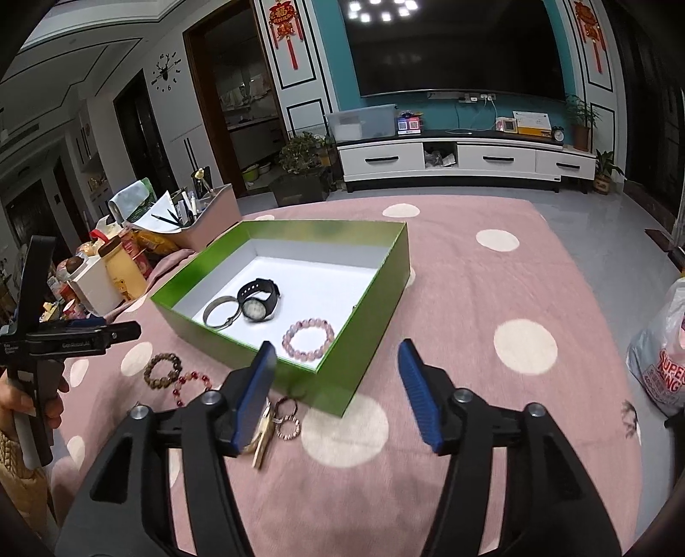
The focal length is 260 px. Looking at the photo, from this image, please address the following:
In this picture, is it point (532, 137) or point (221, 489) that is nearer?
point (221, 489)

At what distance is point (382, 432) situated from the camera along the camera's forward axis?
181 mm

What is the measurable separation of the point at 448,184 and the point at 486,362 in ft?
5.876

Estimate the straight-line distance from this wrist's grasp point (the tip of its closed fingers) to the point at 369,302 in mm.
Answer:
88

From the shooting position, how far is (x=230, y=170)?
2.577m

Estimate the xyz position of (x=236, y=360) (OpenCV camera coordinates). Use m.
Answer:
(-0.095, 0.077, 0.225)

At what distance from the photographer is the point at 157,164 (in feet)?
9.642

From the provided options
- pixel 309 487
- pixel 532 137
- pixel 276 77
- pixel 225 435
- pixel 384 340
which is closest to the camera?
pixel 225 435

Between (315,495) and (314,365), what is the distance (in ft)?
0.412

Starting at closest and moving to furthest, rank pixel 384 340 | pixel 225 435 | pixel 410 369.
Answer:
pixel 225 435, pixel 410 369, pixel 384 340

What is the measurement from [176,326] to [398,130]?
1.836 metres

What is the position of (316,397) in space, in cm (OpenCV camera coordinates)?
(-1.7, 9.1, 18.6)

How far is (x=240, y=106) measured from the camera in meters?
3.384

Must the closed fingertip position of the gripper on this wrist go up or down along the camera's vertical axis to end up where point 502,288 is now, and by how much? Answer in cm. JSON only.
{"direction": "up", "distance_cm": 2.5}

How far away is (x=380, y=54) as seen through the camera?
139.6 centimetres

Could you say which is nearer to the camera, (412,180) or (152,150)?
(412,180)

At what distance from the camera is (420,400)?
8.4 centimetres

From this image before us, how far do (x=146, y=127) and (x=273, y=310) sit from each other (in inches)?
161.73

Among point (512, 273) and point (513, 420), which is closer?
point (513, 420)

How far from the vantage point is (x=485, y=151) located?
142.3 centimetres

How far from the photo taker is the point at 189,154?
2.402 meters

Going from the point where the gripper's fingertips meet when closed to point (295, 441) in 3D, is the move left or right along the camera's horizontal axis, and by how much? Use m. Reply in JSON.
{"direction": "left", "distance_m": 0.037}

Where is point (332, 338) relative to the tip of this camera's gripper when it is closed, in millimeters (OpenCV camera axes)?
(-8, 25, 137)

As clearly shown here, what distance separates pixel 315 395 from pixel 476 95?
215.5cm

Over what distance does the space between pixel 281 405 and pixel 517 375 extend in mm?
216

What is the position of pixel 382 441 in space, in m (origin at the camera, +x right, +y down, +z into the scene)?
(0.034, 0.126, 0.174)

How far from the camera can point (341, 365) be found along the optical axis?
18.3 cm
